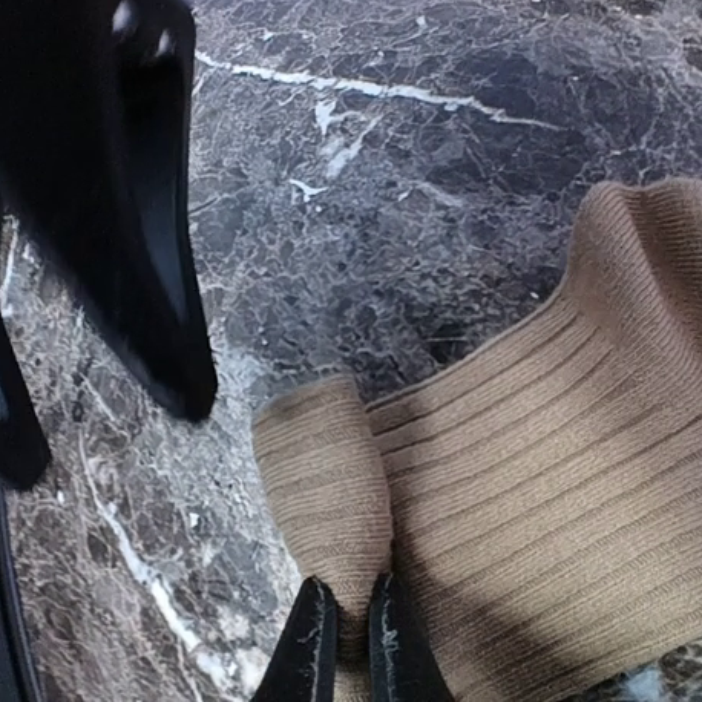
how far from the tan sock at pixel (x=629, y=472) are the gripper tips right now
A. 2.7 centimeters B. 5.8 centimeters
B. 5.8 centimeters
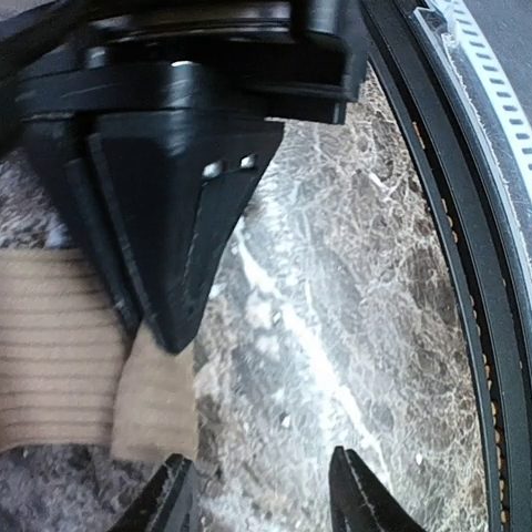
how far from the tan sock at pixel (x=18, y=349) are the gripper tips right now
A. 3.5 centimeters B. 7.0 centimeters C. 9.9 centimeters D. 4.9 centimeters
C. 9.9 centimeters
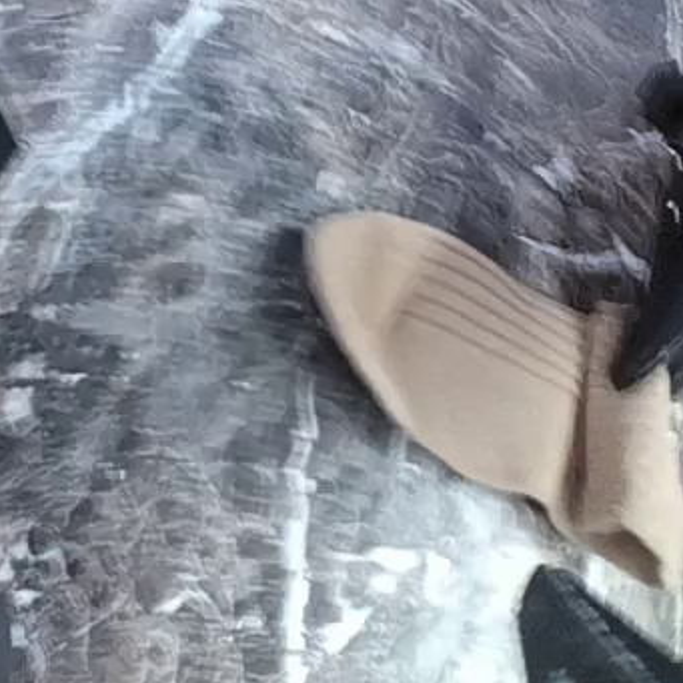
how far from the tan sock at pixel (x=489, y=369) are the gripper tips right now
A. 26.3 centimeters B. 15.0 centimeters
B. 15.0 centimeters
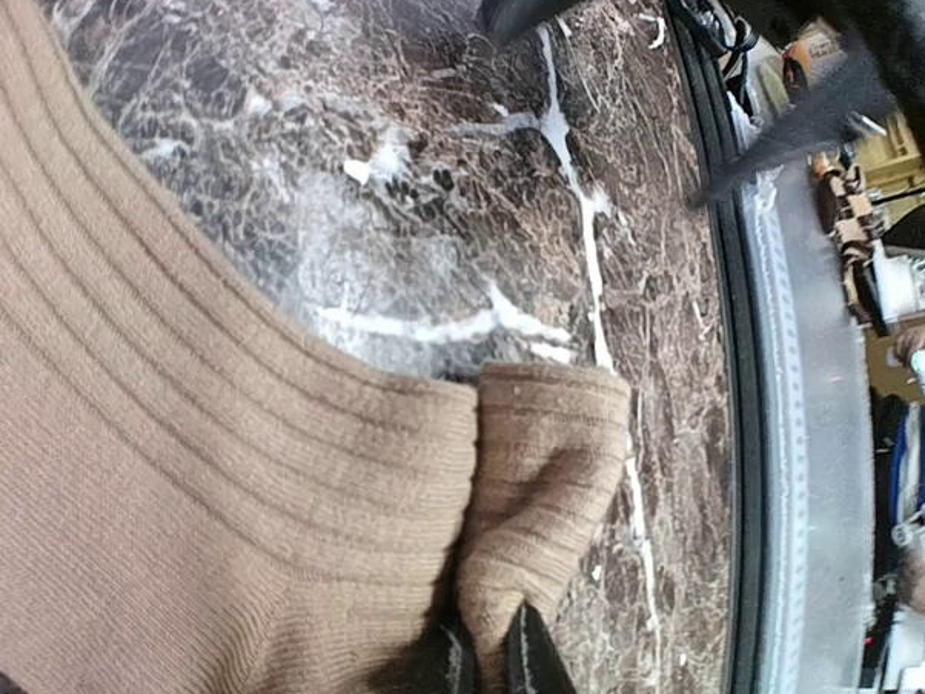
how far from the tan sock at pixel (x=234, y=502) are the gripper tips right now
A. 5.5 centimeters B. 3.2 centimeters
A. 5.5 centimeters
